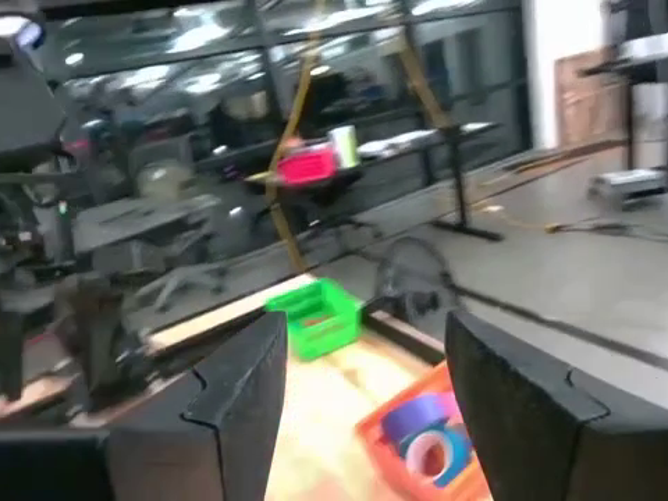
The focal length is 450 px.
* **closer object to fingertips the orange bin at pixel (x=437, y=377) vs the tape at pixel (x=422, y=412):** The tape
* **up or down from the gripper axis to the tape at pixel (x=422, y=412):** Down
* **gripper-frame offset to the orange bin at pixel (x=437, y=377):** Right 10.3 cm, down 23.7 cm, forward 30.4 cm
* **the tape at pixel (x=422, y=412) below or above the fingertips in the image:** Below
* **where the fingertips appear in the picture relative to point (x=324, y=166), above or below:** Below
